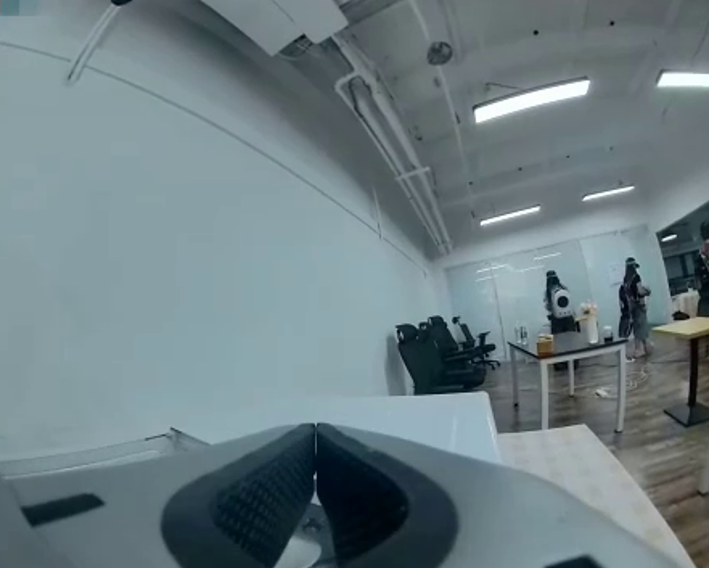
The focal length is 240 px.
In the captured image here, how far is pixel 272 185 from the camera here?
3.870ft

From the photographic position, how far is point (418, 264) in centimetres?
415.8

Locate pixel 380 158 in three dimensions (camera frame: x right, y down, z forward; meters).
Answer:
(0.384, -1.727, 3.226)

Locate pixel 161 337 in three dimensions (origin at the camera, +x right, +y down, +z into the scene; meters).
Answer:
(-0.547, 0.144, 0.550)

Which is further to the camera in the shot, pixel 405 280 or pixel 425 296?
pixel 425 296

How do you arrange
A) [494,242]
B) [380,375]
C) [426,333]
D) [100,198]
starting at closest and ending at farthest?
1. [100,198]
2. [380,375]
3. [426,333]
4. [494,242]

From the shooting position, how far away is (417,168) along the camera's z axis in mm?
2441

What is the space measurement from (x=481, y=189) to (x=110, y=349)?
18.187ft

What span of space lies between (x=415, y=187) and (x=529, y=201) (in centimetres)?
337.7

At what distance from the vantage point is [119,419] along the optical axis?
1.243 feet

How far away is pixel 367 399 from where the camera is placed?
1.271ft

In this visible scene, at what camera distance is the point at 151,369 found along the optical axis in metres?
0.50

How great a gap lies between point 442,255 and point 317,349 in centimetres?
492.0

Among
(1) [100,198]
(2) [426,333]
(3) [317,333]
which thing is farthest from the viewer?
(2) [426,333]

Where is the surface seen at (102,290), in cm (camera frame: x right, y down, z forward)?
(-64.0, -0.1, 42.6)

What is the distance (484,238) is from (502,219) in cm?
67.3

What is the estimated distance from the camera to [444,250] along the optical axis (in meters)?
5.11

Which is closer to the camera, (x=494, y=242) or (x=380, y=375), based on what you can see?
(x=380, y=375)

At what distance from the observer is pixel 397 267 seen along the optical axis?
2.94 metres

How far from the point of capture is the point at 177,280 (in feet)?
2.09

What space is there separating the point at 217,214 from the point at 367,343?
4.311ft

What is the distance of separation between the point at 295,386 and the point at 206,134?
3.891ft

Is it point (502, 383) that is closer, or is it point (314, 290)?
point (314, 290)
